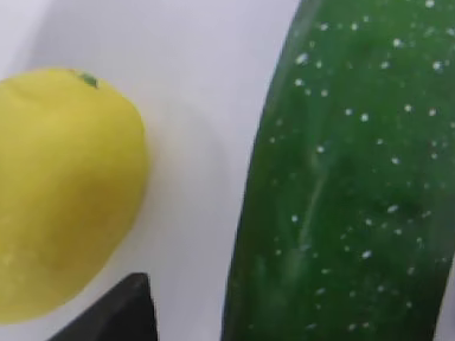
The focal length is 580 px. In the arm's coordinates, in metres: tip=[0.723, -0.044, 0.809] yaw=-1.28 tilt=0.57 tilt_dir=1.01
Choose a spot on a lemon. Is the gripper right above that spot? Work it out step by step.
Lemon: at (42, 160)
Spot straight below the gripper: (308, 310)
Offset right in the image ≈ -0.059 m
Offset up in the image ≈ 0.032 m
Image right, in the arm's axes = (cos(yaw), sin(yaw)) = (cos(-1.28), sin(-1.28)) = (0.287, -0.958)
Image up, in the arm's axes = (-sin(yaw), cos(yaw)) = (0.958, 0.287)
Move = offset right · image right + offset up · image up = -0.059 · (0.287, -0.958) + 0.032 · (0.958, 0.287) = (0.014, 0.066) m
Target = tip + move = (0.723, -0.044) + (0.014, 0.066) = (0.737, 0.022) m
Distance to move = √(0.014² + 0.066²) = 0.067 m
Lined up (within 0.02 m)? 0.067 ≥ 0.02, so no
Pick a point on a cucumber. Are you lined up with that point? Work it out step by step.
Cucumber: at (373, 127)
Spot straight below the gripper: (308, 310)
Offset right in the image ≈ 0.020 m
Offset up in the image ≈ 0.036 m
Image right, in the arm's axes = (cos(yaw), sin(yaw)) = (cos(-1.28), sin(-1.28)) = (0.287, -0.958)
Image up, in the arm's axes = (-sin(yaw), cos(yaw)) = (0.958, 0.287)
Move = offset right · image right + offset up · image up = 0.020 · (0.287, -0.958) + 0.036 · (0.958, 0.287) = (0.040, -0.009) m
Target = tip + move = (0.723, -0.044) + (0.040, -0.009) = (0.763, -0.053) m
Distance to move = √(0.040² + (-0.009)²) = 0.041 m
Lined up (within 0.02 m)? 0.041 ≥ 0.02, so no
